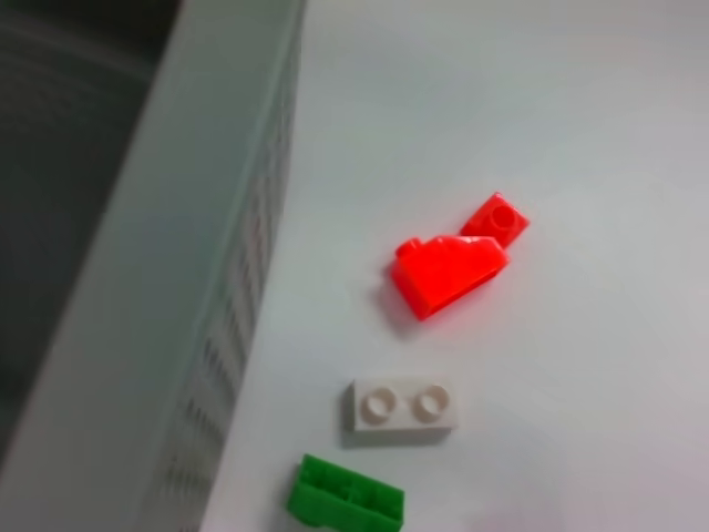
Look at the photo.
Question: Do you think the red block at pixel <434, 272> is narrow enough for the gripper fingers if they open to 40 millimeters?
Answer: yep

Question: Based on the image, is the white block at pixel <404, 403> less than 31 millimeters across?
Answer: yep

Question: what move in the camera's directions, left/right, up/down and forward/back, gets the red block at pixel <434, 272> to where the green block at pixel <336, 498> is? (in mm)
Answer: left 31 millimeters, down 63 millimeters, back 22 millimeters

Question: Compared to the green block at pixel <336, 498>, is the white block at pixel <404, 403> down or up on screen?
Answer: up

